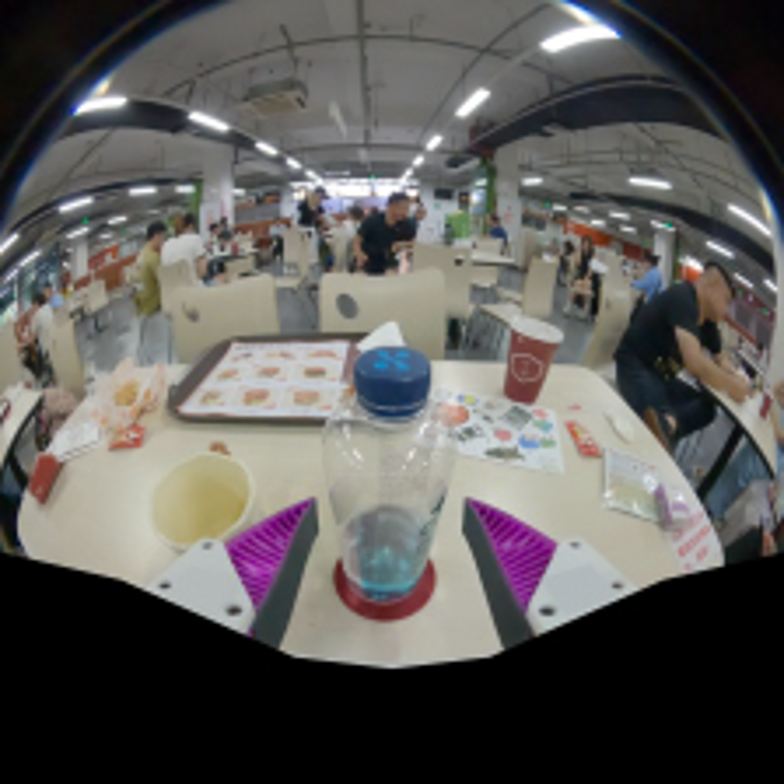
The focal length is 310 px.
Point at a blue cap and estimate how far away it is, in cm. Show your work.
Location: (386, 383)
Endpoints: (355, 383), (428, 383)
Size in the image = 428 - 355 = 73 px
Actual size ~ 2.4 cm
Distance from the camera = focal length * actual size / size in the image = 310 * 2.4 / 73 = 10.2 cm
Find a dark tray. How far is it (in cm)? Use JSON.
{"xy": [176, 393], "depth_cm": 41.9}
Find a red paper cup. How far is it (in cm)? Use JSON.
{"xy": [533, 344], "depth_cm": 41.5}
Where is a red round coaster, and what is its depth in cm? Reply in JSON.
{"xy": [397, 610], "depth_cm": 20.3}
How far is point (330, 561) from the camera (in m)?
0.244
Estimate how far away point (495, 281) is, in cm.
269.1
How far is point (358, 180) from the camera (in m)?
6.323
